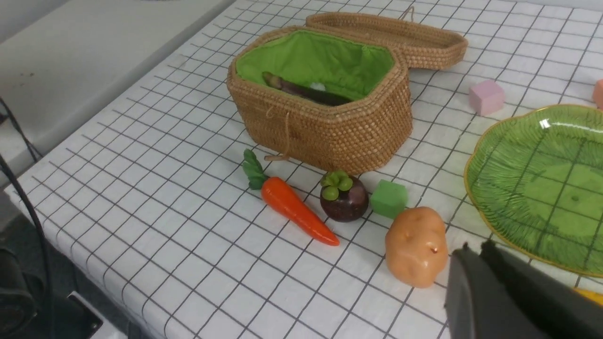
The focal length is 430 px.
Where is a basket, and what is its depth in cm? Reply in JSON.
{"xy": [346, 137], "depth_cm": 55.6}
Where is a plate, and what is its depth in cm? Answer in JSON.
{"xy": [534, 164], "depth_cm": 56.2}
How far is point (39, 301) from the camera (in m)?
0.480
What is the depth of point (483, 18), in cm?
80.9
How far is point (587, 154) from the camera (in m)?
0.549
